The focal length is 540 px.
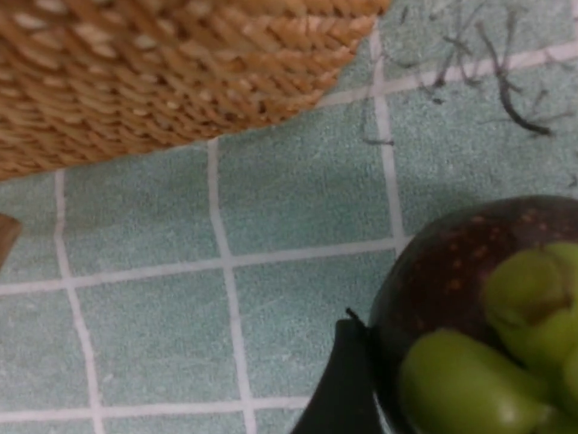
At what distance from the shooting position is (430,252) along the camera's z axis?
0.303 feet

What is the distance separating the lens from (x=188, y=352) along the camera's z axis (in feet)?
0.51

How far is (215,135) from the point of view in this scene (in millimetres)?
145

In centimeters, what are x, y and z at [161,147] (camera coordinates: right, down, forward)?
(-3.5, -1.9, 15.0)

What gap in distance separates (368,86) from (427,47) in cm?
1.7

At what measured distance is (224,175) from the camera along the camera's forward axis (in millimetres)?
151

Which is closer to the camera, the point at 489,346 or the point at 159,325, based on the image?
the point at 489,346

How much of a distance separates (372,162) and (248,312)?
0.174ft

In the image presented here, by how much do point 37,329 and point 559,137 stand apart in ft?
0.50

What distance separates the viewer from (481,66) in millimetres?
127

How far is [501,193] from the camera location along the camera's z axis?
0.417 ft

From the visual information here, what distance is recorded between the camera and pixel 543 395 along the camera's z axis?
70 millimetres

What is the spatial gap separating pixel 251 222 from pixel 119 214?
0.04 metres

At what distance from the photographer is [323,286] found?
0.14m

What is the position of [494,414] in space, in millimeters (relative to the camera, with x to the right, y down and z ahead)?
(26, 25, 69)

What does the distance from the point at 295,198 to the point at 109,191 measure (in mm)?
55

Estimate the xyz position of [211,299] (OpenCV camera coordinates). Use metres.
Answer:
(-0.022, 0.023, 0.152)

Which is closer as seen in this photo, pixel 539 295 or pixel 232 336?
pixel 539 295

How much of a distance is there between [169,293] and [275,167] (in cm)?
4.7

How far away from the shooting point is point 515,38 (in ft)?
0.41
